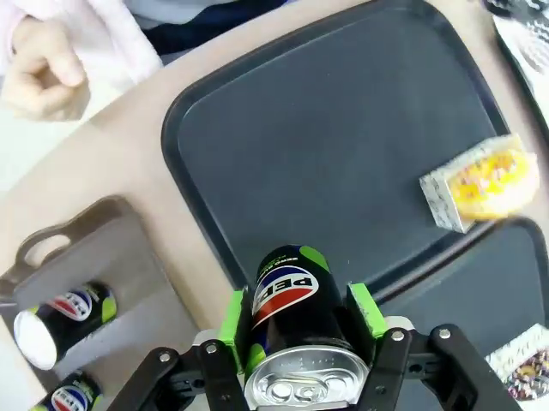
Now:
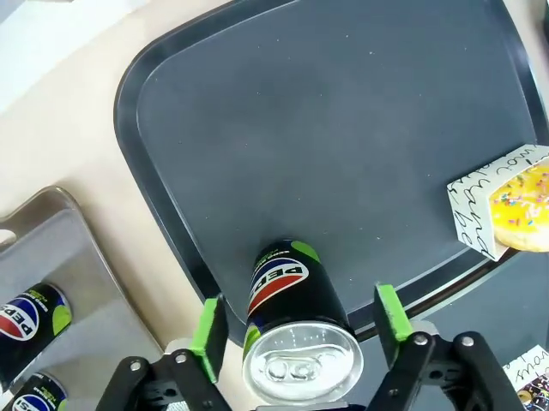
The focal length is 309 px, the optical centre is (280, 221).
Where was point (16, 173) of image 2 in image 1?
[72, 188]
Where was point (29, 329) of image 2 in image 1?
[84, 311]
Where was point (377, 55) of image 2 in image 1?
[357, 86]
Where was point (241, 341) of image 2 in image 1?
hidden
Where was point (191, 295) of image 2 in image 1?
[225, 285]
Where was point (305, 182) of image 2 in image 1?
[311, 186]
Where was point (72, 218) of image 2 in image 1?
[124, 225]
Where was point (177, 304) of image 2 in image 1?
[212, 292]
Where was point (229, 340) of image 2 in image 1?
hidden
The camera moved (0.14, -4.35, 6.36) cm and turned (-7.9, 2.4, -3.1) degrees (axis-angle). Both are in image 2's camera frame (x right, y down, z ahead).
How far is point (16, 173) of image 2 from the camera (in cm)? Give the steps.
Same point in image 1: (72, 188)
Lens distortion: too large to triangulate
Estimated depth ≈ 20.5 cm
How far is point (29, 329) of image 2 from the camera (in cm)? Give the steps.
Same point in image 1: (84, 311)
Lens distortion: too large to triangulate
Estimated depth ≈ 17.2 cm
